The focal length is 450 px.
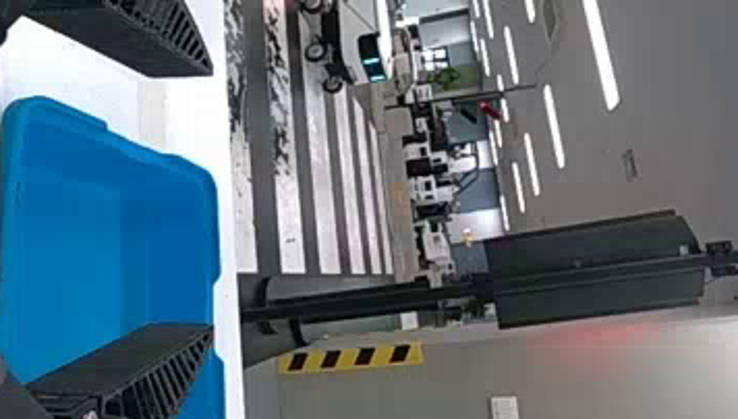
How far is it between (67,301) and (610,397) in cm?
237.1

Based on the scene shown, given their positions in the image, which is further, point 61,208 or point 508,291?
point 508,291

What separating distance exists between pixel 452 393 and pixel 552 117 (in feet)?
17.08

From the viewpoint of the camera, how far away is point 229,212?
2.339 ft

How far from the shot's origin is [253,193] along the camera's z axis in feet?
8.28

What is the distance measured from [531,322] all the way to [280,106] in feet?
7.21

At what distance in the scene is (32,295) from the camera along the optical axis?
37.6 cm

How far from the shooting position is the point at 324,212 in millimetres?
3768

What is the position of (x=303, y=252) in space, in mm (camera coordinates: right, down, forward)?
(-455, 295, 3169)

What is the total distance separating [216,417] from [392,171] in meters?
7.50

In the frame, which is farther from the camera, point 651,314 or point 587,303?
point 651,314

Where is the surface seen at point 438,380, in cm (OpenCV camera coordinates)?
(35.5, 87.2, 231.0)

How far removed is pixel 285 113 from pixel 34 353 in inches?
116.08

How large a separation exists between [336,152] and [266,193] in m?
1.85

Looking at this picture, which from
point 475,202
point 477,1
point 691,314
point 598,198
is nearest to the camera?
point 691,314

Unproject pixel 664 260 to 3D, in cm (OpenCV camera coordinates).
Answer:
(99.8, 17.2, 149.9)

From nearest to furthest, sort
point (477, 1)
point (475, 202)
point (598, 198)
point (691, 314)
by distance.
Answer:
1. point (691, 314)
2. point (598, 198)
3. point (477, 1)
4. point (475, 202)

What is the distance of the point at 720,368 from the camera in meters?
2.04

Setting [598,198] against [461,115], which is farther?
[461,115]

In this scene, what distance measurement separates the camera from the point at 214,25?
73.2 centimetres

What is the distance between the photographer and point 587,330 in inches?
86.26

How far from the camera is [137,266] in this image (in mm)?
484

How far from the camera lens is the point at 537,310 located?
165.8 centimetres
